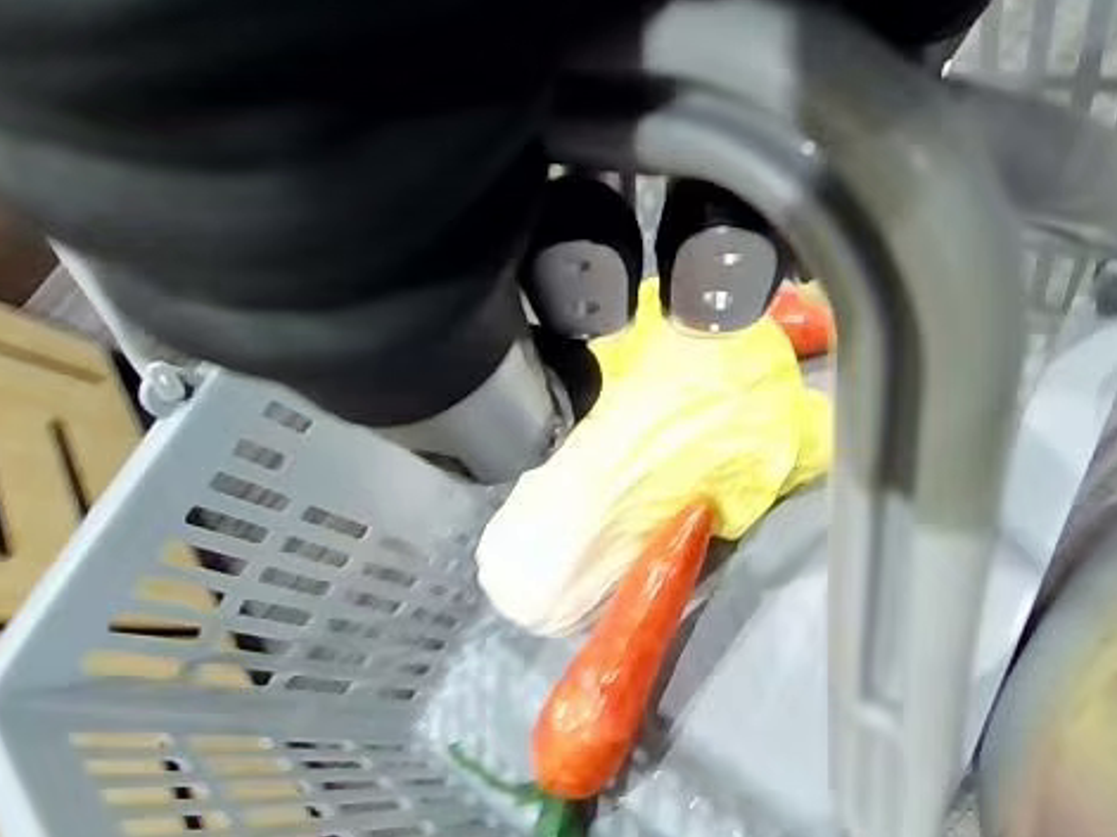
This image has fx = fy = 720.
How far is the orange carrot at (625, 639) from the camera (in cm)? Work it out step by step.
Real size ≈ 13.4 cm
Endpoints: (558, 794), (681, 512)
Apparent size = √((681 − 558)² + (794 − 512)²) = 308 px
Distance from the camera = focal length × real size ÷ apparent size = 720 × 13.4 ÷ 308 = 31.3 cm
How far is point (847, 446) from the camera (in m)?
0.08
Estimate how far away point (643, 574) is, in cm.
31.5
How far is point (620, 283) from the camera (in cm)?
9.8
